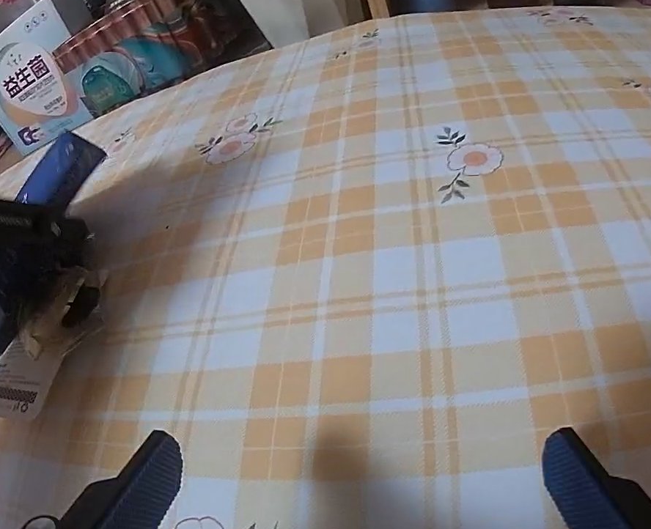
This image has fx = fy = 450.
[request] is the surface at (303, 302) nearer to camera compared to the surface at (150, 86)
[reply] Yep
[request] For this image, determine the depth of the surface at (251, 24).
[reply] Approx. 654 mm
[request] Am I right that the surface at (171, 22) is closer to the camera than the surface at (633, 494), or not?
[reply] Nope
[request] Determine whether the surface at (249, 313) is located at a distance greater than 400 mm from the camera.
[reply] Nope
